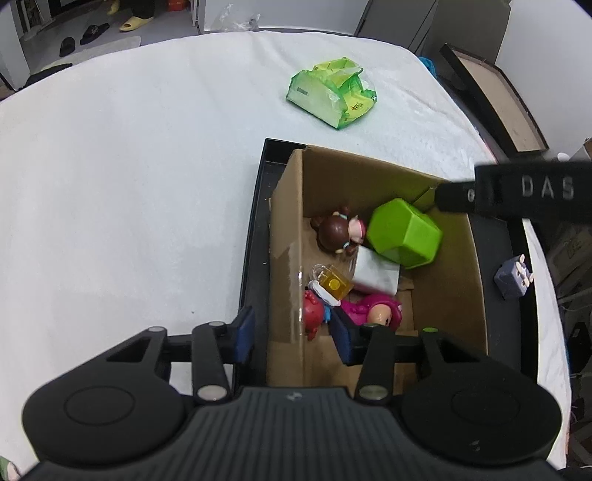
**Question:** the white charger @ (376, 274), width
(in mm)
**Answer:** Around 33mm across.

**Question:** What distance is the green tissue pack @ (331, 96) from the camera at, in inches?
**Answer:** Looks like 13in.

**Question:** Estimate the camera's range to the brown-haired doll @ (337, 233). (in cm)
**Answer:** Estimated at 24cm.

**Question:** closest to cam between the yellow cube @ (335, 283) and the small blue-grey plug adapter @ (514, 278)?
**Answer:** The closer one is the yellow cube.

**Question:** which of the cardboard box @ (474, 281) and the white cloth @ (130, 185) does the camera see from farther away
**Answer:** The white cloth.

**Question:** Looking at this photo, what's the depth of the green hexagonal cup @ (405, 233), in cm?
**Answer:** Approximately 21cm.

